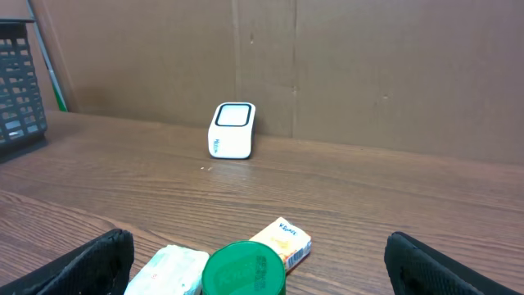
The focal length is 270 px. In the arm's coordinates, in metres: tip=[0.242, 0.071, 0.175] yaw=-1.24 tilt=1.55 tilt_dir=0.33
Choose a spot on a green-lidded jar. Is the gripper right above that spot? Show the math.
Green-lidded jar: at (244, 271)
Going straight down, the gripper lands: below the picture
Error right in the picture ≈ -0.014 m
Error up in the picture ≈ 0.073 m
Picture right, in the arm's axes = (cos(yaw), sin(yaw)) = (cos(-1.24), sin(-1.24)) = (0.325, -0.946)
Picture up, in the arm's axes = (-sin(yaw), cos(yaw)) = (0.946, 0.325)
Move = error right × picture right + error up × picture up = -0.014 × (0.325, -0.946) + 0.073 × (0.946, 0.325) = (0.065, 0.037) m
Goal = tip + move = (0.242, 0.071) + (0.065, 0.037) = (0.307, 0.108) m
Distance to move = √(0.065² + 0.037²) = 0.075 m
Lined up (within 0.02 m)? 0.075 ≥ 0.02, so no
